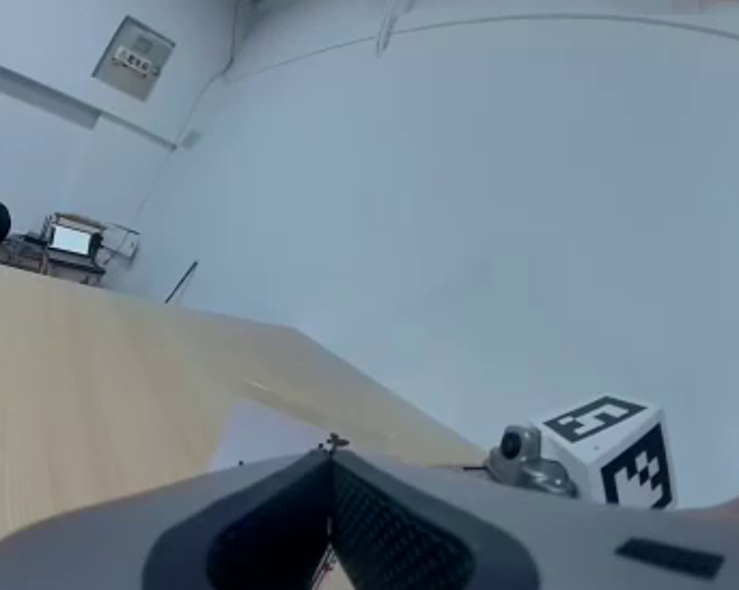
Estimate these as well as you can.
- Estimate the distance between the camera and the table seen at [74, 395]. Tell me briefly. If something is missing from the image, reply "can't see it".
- Close to 0.31 m.
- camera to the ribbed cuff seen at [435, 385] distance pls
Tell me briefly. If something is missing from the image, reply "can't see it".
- can't see it
